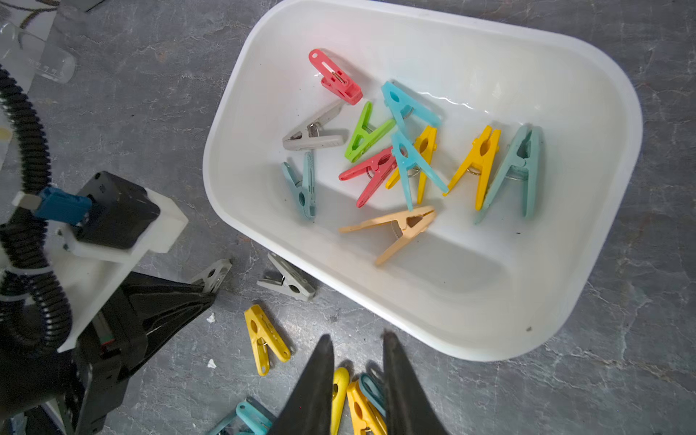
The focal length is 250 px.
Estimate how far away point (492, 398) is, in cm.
17.2
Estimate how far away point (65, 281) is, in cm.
13.5
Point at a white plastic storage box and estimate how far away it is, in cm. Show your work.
Pixel: (471, 335)
Edges: (228, 83), (607, 234)
Size in the image = sqrt((607 - 228)^2 + (234 - 83)^2) = 408 px
Actual size: about 24.3 cm
Distance = focal length * actual size / size in the image = 250 * 24.3 / 408 = 14.9 cm
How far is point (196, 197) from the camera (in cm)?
27.3
